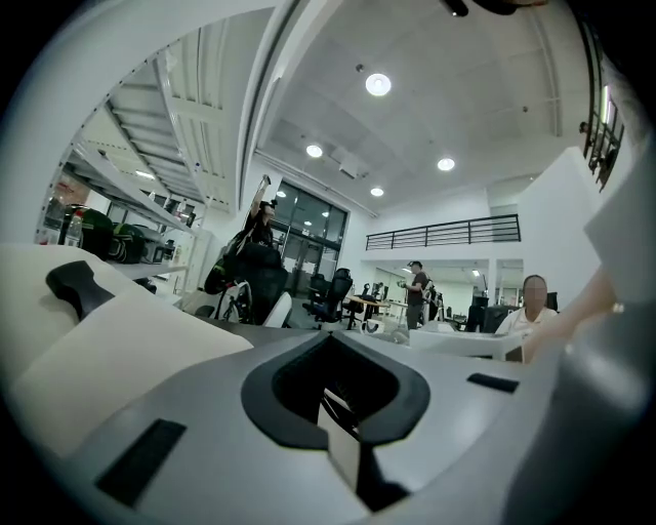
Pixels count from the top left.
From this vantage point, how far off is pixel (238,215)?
Roughly 4.71 m.
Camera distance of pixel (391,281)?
It's about 7.11 m away.
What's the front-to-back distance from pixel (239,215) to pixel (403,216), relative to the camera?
1.48 m.
